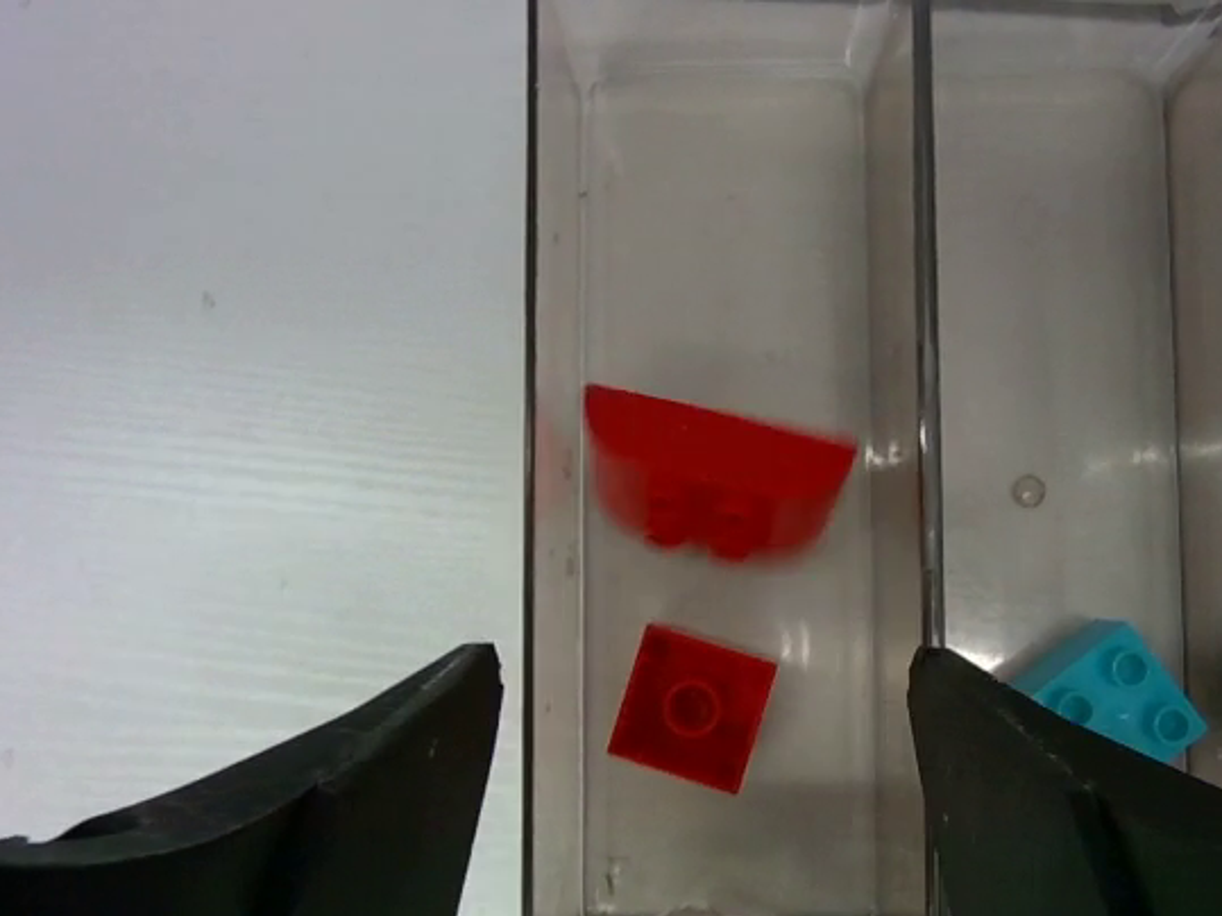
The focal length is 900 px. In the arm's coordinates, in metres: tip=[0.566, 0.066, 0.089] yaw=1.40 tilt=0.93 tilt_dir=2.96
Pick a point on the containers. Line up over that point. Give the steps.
Containers: at (923, 341)
Going straight down, the gripper lands at: (703, 648)
Gap right in the image ≈ 0.052 m
Gap up in the image ≈ 0.070 m
Image right, in the arm's axes = (cos(yaw), sin(yaw)) = (cos(1.40), sin(1.40)) = (0.170, 0.985)
Image up, in the arm's axes = (-sin(yaw), cos(yaw)) = (-0.985, 0.170)
Move = gap right × image right + gap up × image up = 0.052 × (0.170, 0.985) + 0.070 × (-0.985, 0.170) = (-0.060, 0.063) m
Target = tip + move = (0.566, 0.066) + (-0.060, 0.063) = (0.506, 0.129) m
Distance to move = √((-0.060)² + 0.063²) = 0.087 m
Lined up before the move (within 0.02 m)? 0.087 ≥ 0.02, so no
